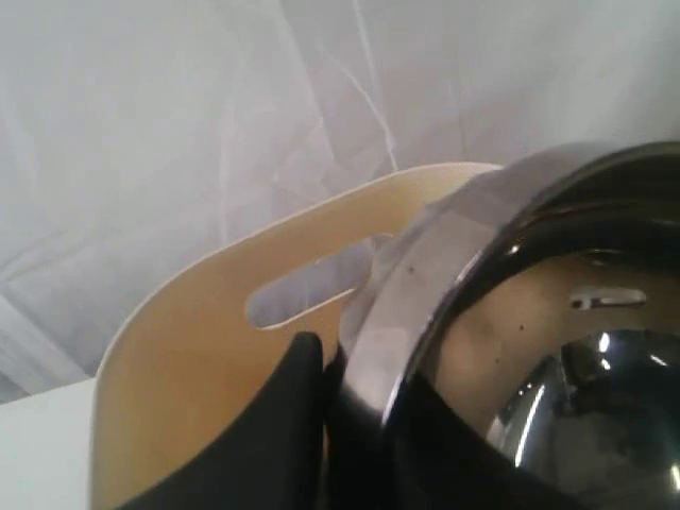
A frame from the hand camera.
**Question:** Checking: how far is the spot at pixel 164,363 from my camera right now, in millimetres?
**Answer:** 214 mm

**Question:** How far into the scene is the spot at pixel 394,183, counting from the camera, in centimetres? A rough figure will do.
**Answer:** 23 cm

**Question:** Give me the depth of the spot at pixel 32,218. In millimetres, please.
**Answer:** 370 mm

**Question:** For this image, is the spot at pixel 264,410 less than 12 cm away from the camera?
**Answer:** Yes

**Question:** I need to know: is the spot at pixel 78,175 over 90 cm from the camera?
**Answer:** No

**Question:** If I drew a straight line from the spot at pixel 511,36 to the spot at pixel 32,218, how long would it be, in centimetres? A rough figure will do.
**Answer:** 35 cm

